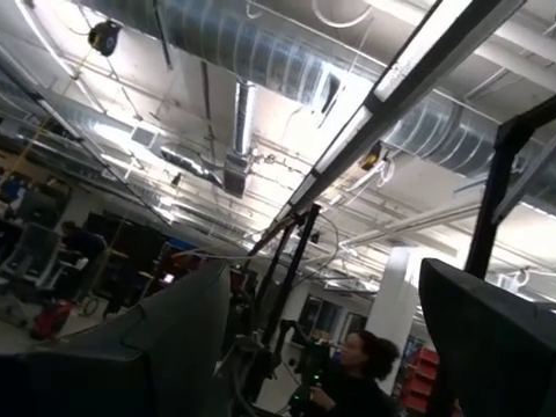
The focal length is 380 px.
What's nearer the camera in this picture, pixel (86,365) or pixel (16,272)?
Answer:
Pixel (86,365).
How much more distant than pixel (289,276) is pixel (36,151), in meters?
Answer:
3.99 metres.
Distance from pixel (289,276) to pixel (86,365), in meters?
Answer:
1.84 metres.
Distance between pixel (470,46) and pixel (330,178) please
Answer in meters.
Answer:
1.63 metres.
At what distance from the camera does pixel (330,178) appear, in meters?
Answer:
2.80 metres.
Along the viewing direction, how far away is pixel (470,46), in meters?
Answer:
1.23 metres.
Give the depth of pixel (454,61) relative to the camera. Answer in meters.
Answer:
1.32 metres.
So how far is pixel (454,61) from pixel (36,151), in meters?
Answer:
6.26 metres.
